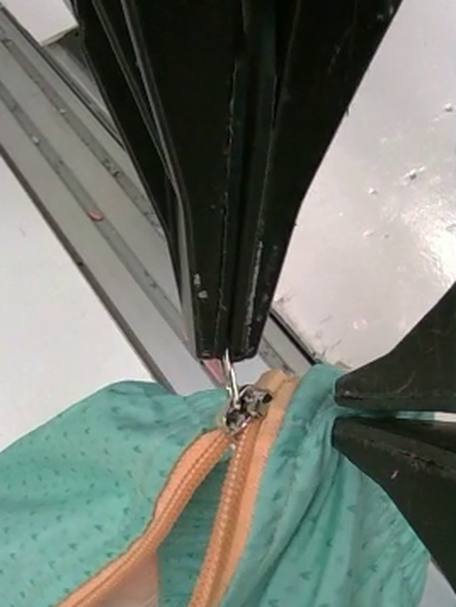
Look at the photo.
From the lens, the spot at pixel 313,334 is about 35.2 cm away.
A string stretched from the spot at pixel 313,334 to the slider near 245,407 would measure 20.7 cm.
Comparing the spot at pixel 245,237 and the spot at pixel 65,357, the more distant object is the spot at pixel 65,357.
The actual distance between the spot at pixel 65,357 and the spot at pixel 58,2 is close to 35.9 cm.
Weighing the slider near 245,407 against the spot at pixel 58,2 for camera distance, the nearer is the slider near 245,407.
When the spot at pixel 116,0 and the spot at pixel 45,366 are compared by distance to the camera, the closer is the spot at pixel 116,0.
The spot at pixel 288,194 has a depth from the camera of 12.5 cm.
